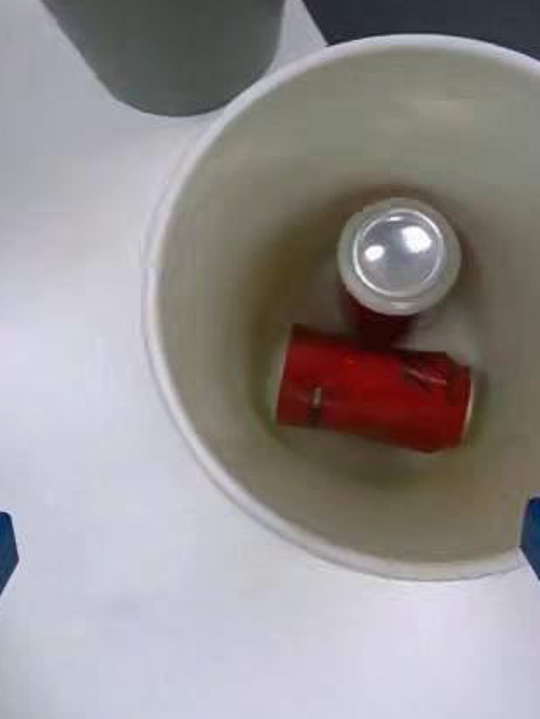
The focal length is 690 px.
Query: how far pixel [80, 699] from the can at [374, 395]
Measure in m. Format: JSON
Result: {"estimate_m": 0.29}
Query: What's the distance from my viewpoint to the can at [374, 395] (m)? Format: JSON
Result: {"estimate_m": 0.42}
Query: Between pixel [431, 534] and pixel [106, 412], which is at greater depth? Format: JSON
Result: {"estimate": "pixel [106, 412]"}
Query: Straight-line distance, pixel [250, 525] to pixel [332, 11] (m)? Format: JSON
Result: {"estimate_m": 0.43}
Query: How far does the camera sit from pixel [80, 699] (m)? Format: JSON
Result: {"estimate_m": 0.47}
Query: Report the depth value at pixel [223, 702]. Measure in m. Format: JSON
Result: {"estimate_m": 0.47}
Query: How far back from the lens is pixel [167, 389] (m)? Format: JSON
Result: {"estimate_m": 0.25}
